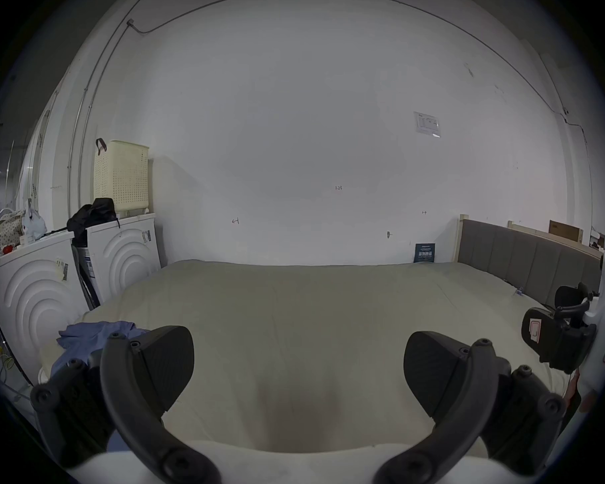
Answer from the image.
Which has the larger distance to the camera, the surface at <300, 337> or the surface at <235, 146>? surface at <235, 146>
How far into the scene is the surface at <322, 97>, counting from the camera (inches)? 37
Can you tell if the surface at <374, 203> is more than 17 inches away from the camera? yep
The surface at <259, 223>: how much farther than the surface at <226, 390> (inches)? 33
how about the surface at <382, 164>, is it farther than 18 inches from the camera yep
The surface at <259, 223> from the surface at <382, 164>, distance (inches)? 33
